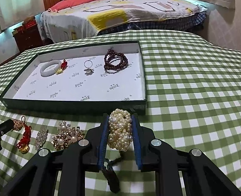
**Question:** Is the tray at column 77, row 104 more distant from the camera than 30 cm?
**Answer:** No

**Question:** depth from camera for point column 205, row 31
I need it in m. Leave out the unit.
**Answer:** 1.259

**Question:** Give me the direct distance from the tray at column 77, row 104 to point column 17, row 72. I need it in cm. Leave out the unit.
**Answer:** 37.5

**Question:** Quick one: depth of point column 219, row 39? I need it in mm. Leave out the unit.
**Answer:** 1158

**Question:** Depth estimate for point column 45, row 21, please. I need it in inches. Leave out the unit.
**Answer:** 57.7

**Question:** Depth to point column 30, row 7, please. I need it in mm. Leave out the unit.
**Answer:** 1494

